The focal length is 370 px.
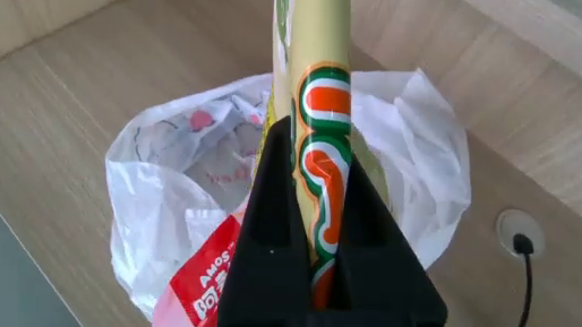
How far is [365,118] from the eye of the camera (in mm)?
304

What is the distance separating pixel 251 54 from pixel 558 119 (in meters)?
0.334

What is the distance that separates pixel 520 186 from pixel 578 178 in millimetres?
53

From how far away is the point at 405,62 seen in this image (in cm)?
45.0

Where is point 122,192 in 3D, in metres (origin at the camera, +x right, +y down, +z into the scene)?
(-0.132, 0.023, 0.285)

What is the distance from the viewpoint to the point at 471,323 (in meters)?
0.367

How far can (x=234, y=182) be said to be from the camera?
365 mm

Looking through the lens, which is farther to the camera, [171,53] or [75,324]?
[171,53]

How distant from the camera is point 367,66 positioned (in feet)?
1.553

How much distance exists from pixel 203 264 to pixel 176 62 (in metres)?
0.373

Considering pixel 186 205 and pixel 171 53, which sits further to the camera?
pixel 171 53

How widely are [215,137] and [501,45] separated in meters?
0.291

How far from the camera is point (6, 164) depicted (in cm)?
35.5

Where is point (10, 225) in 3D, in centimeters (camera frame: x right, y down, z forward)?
(-26.2, 5.8, 33.3)

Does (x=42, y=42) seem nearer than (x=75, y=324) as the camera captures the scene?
No

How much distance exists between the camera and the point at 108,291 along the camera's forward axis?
0.324 metres

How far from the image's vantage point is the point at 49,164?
0.362 meters

